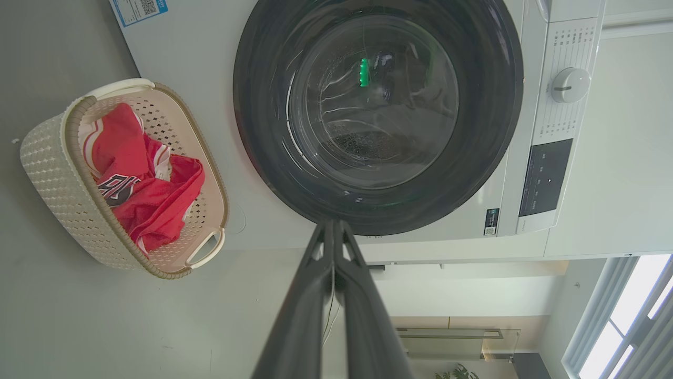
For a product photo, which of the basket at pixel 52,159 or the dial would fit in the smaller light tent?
the dial
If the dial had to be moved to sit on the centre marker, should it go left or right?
left
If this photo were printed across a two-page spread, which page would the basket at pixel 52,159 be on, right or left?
left
